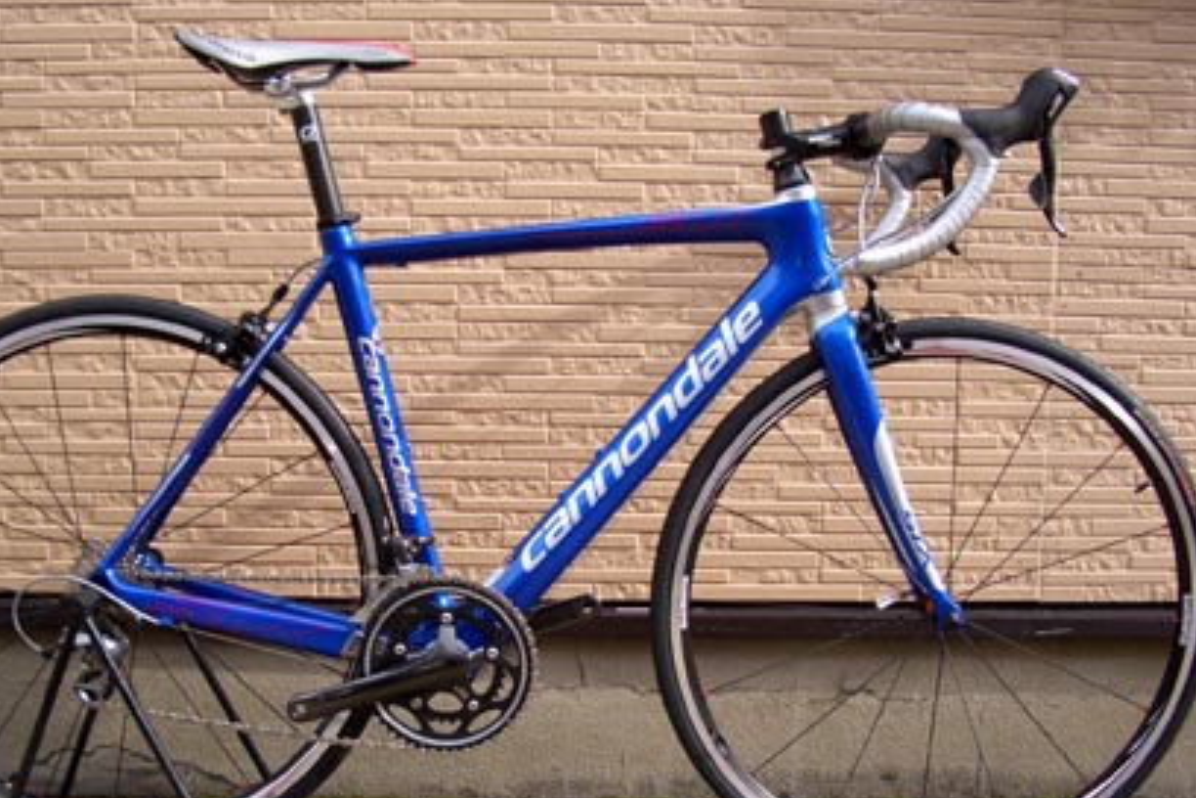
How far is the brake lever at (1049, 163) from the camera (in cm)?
148.5
